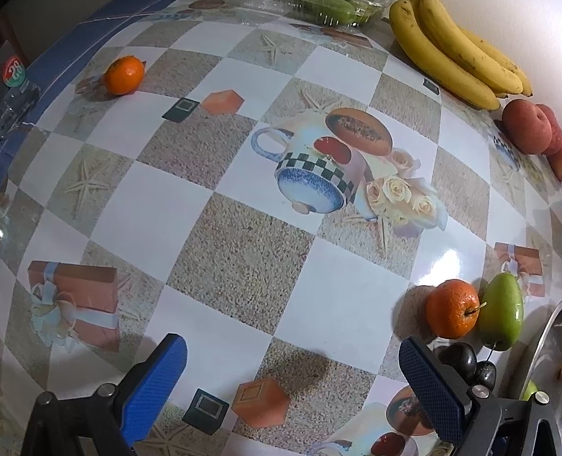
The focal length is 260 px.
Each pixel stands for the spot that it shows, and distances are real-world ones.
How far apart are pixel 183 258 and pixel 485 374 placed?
20.9cm

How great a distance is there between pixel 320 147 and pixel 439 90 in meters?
0.179

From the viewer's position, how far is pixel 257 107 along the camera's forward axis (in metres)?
0.175

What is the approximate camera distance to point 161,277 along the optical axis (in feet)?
0.434

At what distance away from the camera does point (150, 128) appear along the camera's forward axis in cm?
16.4

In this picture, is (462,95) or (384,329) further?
(462,95)

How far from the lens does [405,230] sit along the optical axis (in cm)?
15.5

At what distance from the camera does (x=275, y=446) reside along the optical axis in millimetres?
104

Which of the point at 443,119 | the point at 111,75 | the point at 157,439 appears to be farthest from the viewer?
the point at 443,119

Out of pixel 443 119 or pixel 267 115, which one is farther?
pixel 443 119

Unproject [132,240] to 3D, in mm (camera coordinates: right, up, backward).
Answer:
(-90, -5, -137)

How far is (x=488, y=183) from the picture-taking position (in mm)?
178

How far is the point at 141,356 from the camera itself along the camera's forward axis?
0.116m

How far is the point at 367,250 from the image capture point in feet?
0.487

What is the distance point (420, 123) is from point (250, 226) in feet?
0.559

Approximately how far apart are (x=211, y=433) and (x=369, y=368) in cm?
10.0

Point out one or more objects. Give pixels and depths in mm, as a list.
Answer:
- plums (457, 357): 113 mm

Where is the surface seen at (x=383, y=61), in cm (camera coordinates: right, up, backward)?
(10.4, 18.1, -21.3)
